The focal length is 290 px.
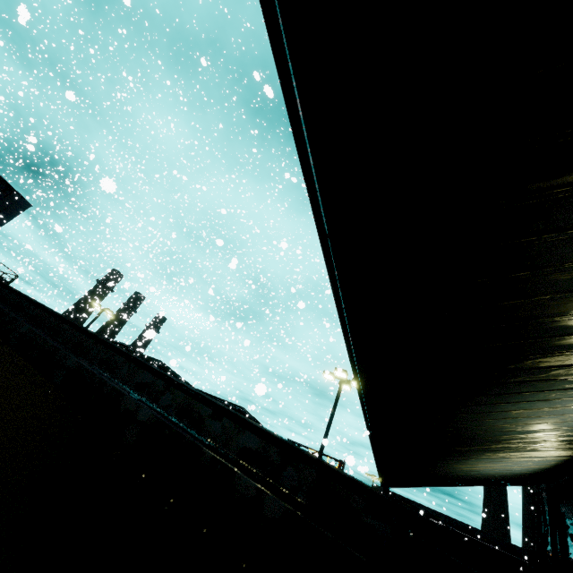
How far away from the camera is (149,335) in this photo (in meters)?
3.95

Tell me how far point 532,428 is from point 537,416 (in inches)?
33.3

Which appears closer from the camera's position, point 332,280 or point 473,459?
point 332,280

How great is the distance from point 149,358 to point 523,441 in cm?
7294

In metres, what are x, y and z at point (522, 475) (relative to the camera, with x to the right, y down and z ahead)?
(8.63, 6.92, 10.48)

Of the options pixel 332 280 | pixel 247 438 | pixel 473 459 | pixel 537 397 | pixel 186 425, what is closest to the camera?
pixel 247 438

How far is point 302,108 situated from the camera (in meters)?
1.87

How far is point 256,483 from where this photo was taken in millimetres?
680

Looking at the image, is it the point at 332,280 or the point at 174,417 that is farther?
the point at 332,280

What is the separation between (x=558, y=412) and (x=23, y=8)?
1027 cm

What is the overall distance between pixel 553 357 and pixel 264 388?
4.21 meters

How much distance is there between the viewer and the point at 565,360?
13.8 feet

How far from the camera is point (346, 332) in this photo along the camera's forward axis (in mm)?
3891

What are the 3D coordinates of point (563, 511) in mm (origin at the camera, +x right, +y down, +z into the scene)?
(9967, 8099, 10305)

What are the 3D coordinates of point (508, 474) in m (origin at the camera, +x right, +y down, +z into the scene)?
(7.99, 6.74, 10.29)

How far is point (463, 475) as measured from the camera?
1070cm

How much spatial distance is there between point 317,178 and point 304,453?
1980 mm

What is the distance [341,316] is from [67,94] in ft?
20.0

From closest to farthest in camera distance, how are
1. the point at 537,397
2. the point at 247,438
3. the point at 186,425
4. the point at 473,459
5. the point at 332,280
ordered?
the point at 247,438 → the point at 186,425 → the point at 332,280 → the point at 537,397 → the point at 473,459

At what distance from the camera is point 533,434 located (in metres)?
6.86

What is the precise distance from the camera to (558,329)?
3633mm

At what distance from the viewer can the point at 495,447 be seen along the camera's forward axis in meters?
7.73

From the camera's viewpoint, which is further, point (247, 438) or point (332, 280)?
point (332, 280)
